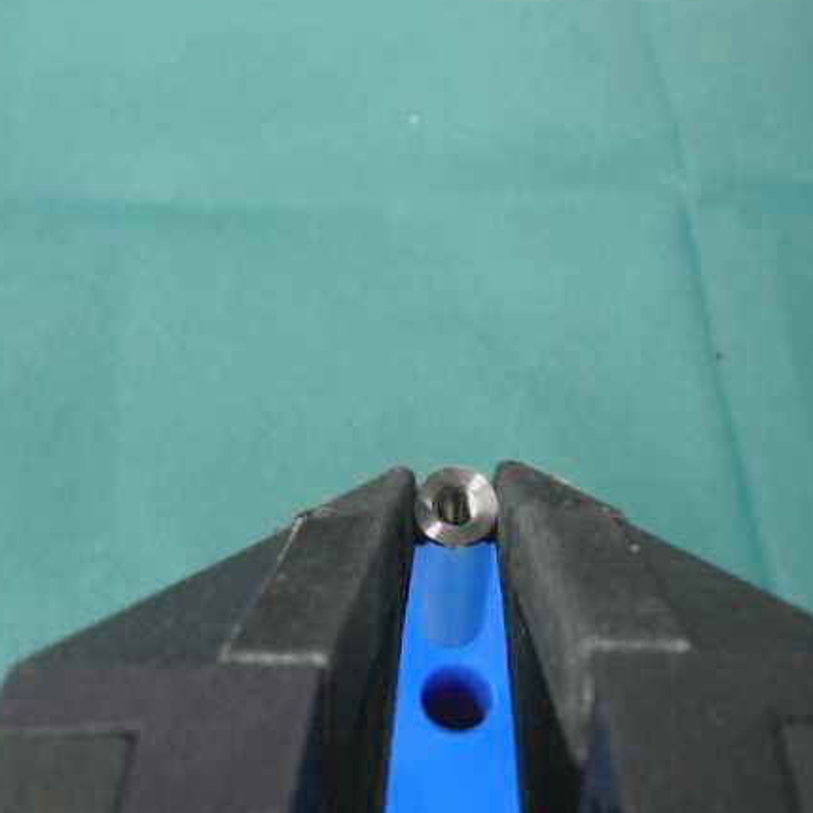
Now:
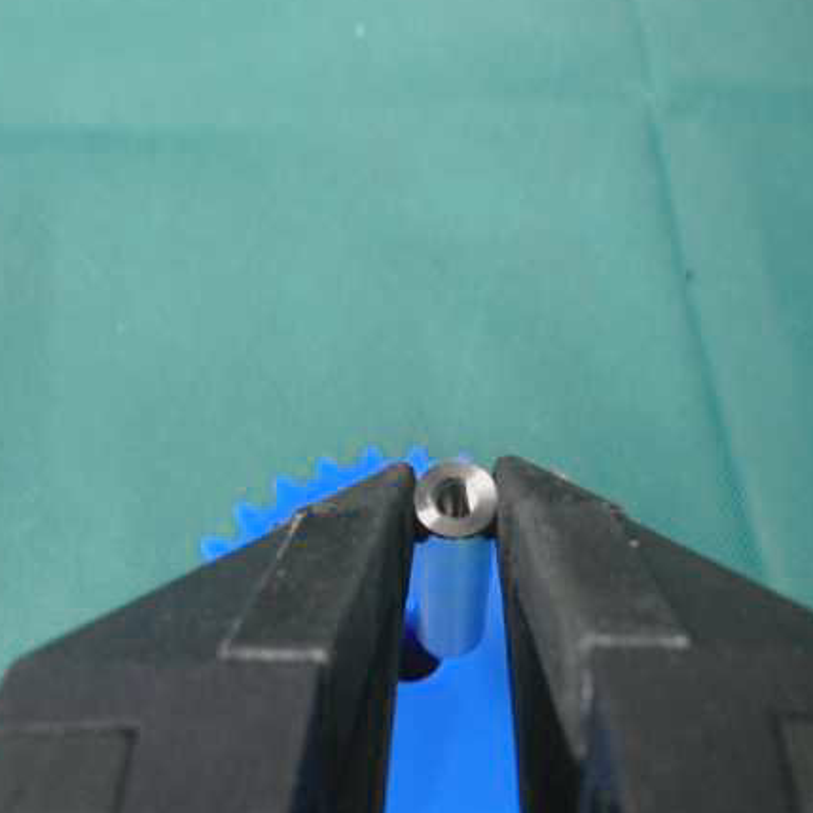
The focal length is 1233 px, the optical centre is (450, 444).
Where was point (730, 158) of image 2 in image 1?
[759, 245]
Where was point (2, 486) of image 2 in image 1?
[73, 536]
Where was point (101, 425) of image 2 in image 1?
[166, 481]
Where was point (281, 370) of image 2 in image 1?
[334, 435]
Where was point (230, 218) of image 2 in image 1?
[289, 291]
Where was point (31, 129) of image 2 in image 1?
[106, 204]
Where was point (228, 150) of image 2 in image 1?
[289, 228]
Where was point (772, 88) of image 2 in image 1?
[799, 180]
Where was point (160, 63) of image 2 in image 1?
[227, 145]
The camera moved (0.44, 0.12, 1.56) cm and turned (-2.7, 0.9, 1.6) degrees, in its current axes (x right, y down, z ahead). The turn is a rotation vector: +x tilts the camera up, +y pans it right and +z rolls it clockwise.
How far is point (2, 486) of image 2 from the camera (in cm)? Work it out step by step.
Match in image 1: (73, 536)
Lens distortion: small
With the camera's turn undone = (73, 536) rotated by (2.7, -0.9, -1.6) degrees = (55, 489)
Shift in x = 55 - 2 = 53 px
Pixels from centre = 55 - 450 = -395 px
Depth = (focal length × move right - pixels from centre × move ahead) / shift = (1233 × 0.44 - (-395) × 1.56) / 53 = (542.52 - (-616.2)) / 53 = 1158.72 / 53 = 21.9 cm
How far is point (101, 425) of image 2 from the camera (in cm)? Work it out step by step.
Match in image 1: (166, 481)
Lens distortion: small
With the camera's turn undone = (166, 481) rotated by (2.7, -0.9, -1.6) degrees = (146, 431)
Shift in x = 146 - 101 = 45 px
Pixels from centre = 146 - 450 = -304 px
Depth = (focal length × move right - pixels from centre × move ahead) / shift = (1233 × 0.44 - (-304) × 1.56) / 45 = (542.52 - (-474.24)) / 45 = 1016.76 / 45 = 22.6 cm
